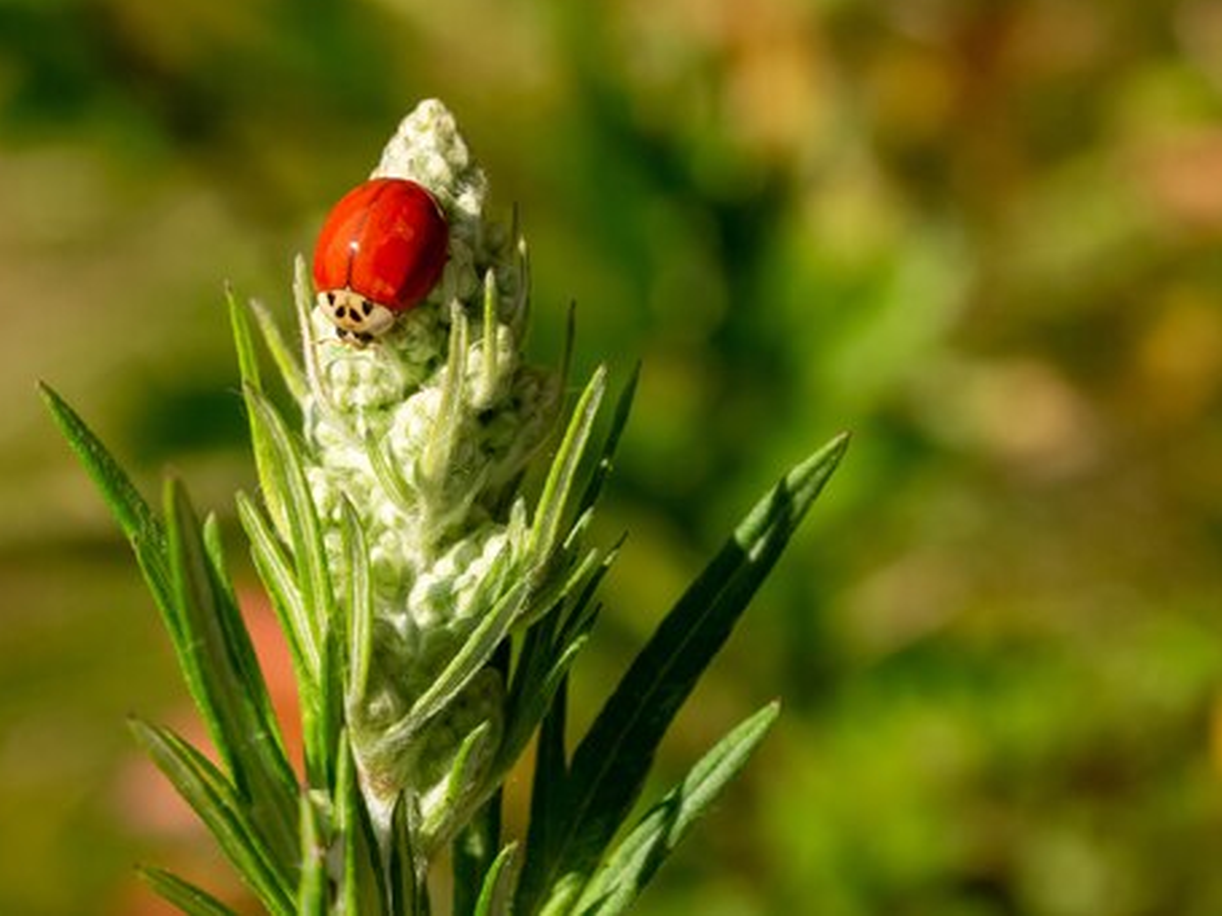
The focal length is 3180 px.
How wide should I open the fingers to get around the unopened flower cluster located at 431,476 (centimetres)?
~0.8 cm.
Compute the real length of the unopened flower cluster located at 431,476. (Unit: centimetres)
~2.8 cm.
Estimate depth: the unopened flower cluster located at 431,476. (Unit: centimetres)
~12.2 cm.
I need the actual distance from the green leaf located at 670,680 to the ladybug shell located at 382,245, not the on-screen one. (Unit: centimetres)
~2.4 cm.
